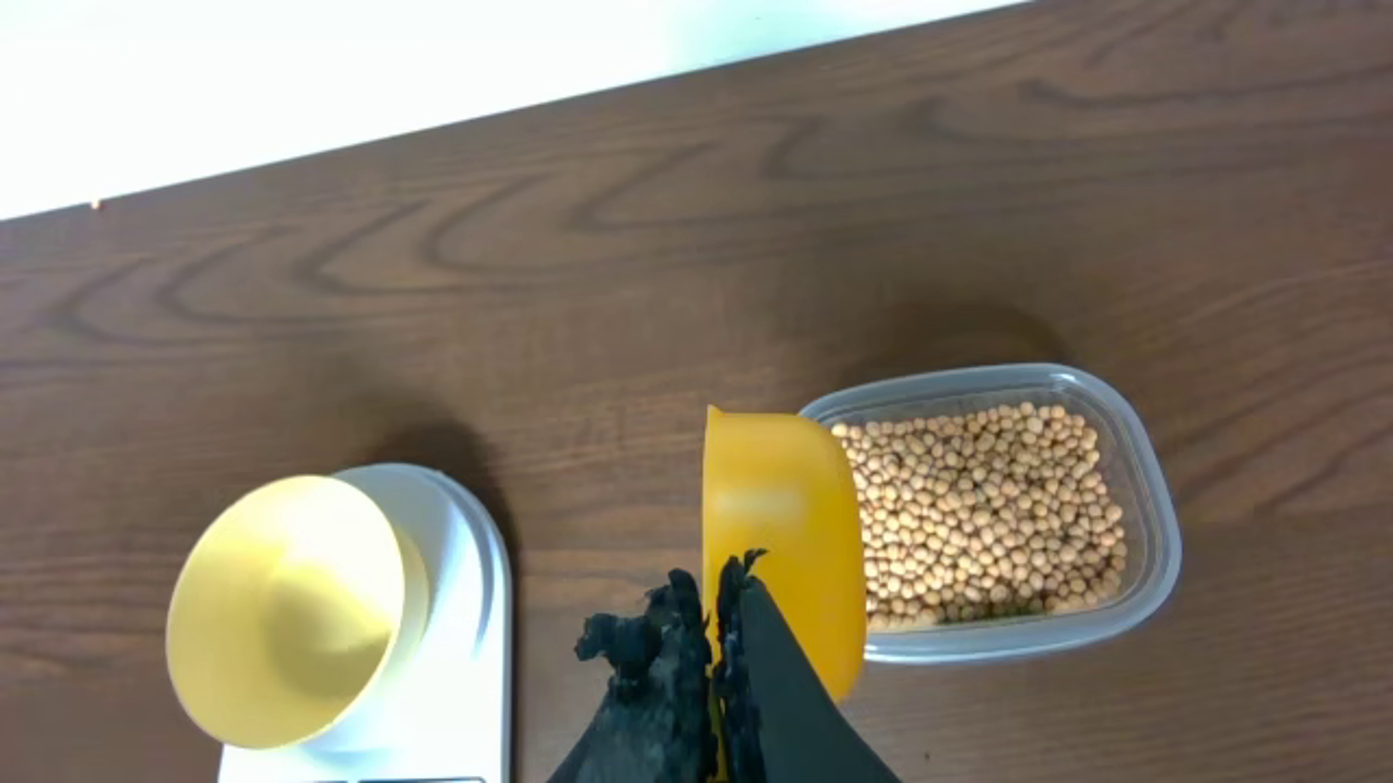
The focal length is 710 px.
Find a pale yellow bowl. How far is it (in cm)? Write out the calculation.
Location: (297, 607)
Opposite edges: (207, 528), (363, 698)
Size in pixels = √((363 - 207)² + (698 - 528)²) = 231 px
True size ≈ 11.1 cm
Distance = focal length × true size / size in pixels = 710 × 11.1 / 231 = 34.1 cm
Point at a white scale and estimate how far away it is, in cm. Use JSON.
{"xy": [427, 738], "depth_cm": 34.9}
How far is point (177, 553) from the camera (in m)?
0.431
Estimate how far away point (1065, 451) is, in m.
0.320
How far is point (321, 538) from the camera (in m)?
0.369
